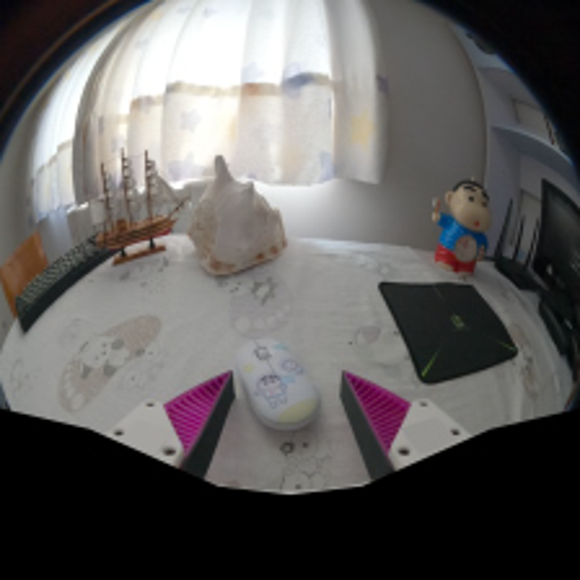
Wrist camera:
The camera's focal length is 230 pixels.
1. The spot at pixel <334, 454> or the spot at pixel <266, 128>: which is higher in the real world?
The spot at pixel <266, 128>.
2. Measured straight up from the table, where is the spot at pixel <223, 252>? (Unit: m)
0.035 m.
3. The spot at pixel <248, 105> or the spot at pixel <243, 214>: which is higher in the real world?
The spot at pixel <248, 105>.
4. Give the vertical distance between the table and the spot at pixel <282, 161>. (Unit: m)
0.164 m.
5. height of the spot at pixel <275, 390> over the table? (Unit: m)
0.025 m.
